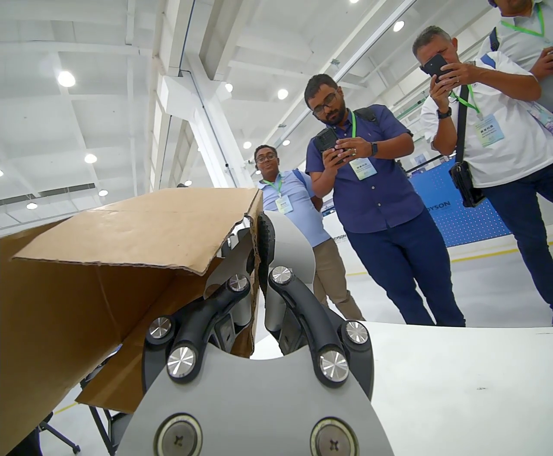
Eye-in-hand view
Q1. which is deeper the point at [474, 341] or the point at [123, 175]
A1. point at [123, 175]

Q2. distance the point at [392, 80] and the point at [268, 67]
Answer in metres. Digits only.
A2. 2.37

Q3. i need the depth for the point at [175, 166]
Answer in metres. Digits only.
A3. 4.92

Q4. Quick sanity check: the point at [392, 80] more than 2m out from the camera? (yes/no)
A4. Yes.

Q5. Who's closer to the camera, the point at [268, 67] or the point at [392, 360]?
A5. point at [392, 360]

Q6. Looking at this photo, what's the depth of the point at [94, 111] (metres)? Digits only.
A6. 3.33

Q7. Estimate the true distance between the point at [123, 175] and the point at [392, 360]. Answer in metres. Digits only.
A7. 5.97

